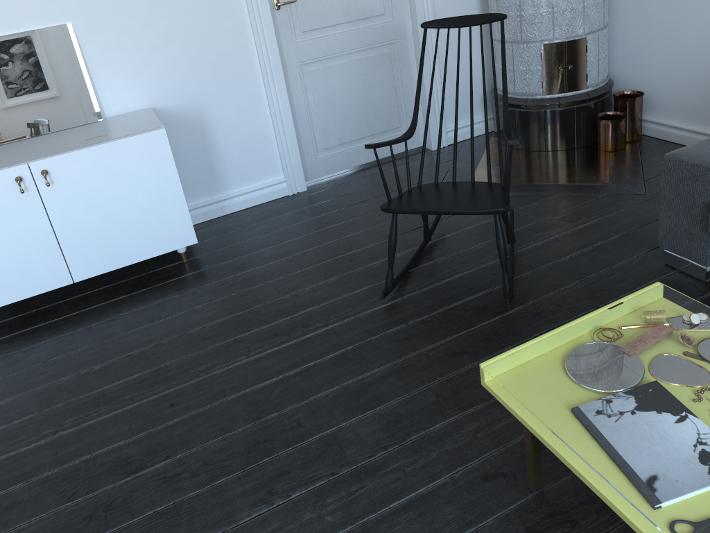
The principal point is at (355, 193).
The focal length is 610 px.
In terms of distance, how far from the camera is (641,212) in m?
2.91

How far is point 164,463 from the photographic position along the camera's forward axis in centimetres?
192

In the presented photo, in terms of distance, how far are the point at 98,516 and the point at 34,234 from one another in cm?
144

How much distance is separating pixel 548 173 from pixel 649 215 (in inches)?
28.1

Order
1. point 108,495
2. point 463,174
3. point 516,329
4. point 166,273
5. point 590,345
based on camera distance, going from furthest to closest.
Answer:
1. point 590,345
2. point 463,174
3. point 166,273
4. point 516,329
5. point 108,495

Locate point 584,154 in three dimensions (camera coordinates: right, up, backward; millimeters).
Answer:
(1377, 236, -3669)

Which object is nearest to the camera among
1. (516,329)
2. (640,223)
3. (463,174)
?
(516,329)

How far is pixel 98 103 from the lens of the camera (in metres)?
3.23

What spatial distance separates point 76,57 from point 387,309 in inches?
80.0

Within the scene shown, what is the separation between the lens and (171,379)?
2299 mm

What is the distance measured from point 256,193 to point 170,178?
0.85 meters

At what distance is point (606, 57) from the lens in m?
3.74

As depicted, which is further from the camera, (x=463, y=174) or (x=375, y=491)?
(x=463, y=174)

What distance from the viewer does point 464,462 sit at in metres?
1.73

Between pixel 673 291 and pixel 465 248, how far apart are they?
1019 centimetres

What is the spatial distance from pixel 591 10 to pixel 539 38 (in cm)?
33

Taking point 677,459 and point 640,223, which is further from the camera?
point 677,459

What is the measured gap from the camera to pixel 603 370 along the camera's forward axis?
34.1 feet

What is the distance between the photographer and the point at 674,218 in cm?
234

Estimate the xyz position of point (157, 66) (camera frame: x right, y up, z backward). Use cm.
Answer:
(-107, 69, -330)

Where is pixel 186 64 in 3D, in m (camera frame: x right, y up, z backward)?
(-0.93, 0.71, -3.36)

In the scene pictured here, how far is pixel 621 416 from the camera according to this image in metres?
9.97

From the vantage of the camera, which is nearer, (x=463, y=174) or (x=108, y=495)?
(x=108, y=495)
